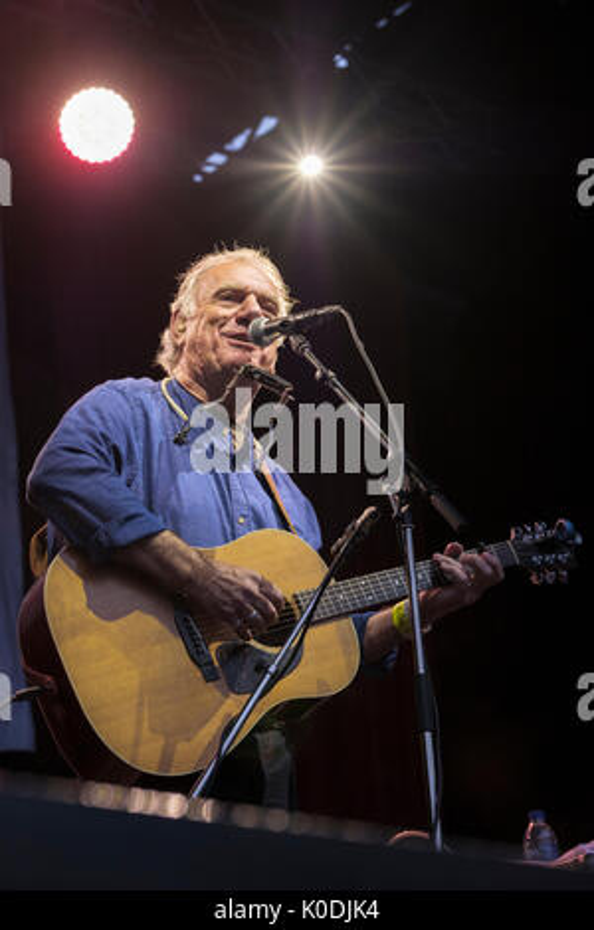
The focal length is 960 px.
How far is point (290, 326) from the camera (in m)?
2.79
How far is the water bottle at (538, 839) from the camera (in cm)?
423.4
